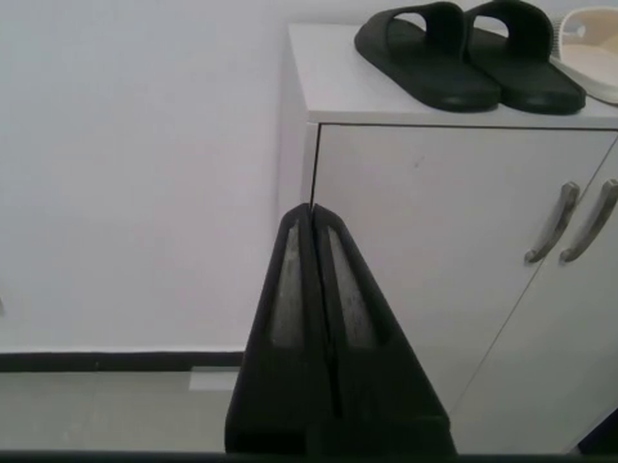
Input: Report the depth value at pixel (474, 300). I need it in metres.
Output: 0.387
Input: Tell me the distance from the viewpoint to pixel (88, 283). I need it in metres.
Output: 0.613
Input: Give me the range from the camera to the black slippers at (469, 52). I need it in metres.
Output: 0.328
